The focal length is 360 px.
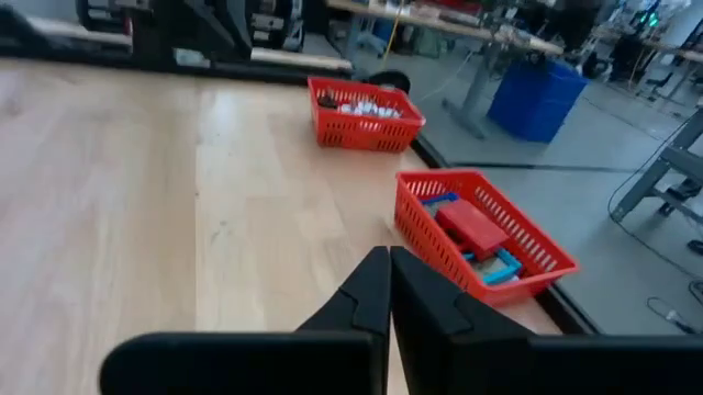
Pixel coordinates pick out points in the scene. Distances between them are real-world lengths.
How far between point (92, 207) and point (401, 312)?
1.081 feet

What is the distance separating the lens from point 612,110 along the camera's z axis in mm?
4406

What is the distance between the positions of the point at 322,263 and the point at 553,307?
0.710 ft

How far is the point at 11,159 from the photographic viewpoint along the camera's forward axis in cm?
33.5

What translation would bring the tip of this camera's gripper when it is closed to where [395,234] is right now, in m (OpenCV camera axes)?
(0.034, 0.018, 0.268)

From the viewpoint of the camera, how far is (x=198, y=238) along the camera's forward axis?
0.31 metres

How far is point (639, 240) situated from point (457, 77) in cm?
246.2

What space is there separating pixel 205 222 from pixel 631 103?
619.8 centimetres

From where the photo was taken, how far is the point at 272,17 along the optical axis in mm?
378

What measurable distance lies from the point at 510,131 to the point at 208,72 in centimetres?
289.6

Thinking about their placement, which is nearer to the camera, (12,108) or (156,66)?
(12,108)

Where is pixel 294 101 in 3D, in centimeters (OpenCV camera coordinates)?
(-9.6, -16.2, 58.8)

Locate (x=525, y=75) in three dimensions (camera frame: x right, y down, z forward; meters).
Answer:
(1.354, -0.983, 2.798)

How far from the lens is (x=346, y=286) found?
0.251ft

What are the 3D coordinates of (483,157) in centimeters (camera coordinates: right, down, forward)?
(91.5, -29.9, 250.8)

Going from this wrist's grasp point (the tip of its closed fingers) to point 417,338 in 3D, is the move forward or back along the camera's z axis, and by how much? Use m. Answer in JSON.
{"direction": "back", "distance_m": 0.035}

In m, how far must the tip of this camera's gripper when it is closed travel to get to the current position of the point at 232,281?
0.21

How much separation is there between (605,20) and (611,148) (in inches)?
97.53

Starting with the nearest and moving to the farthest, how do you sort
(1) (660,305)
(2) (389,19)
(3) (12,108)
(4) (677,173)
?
(3) (12,108) < (1) (660,305) < (2) (389,19) < (4) (677,173)

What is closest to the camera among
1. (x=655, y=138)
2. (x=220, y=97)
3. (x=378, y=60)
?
(x=220, y=97)

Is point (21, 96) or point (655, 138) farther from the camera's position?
point (655, 138)

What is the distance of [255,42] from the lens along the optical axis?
0.39 m

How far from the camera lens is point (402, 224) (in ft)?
1.21

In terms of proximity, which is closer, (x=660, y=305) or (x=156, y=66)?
(x=156, y=66)

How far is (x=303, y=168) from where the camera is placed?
43.5cm

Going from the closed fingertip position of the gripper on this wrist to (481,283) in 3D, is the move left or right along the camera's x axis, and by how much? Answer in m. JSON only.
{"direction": "right", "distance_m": 0.085}

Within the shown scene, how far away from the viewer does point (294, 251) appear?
32.5 cm
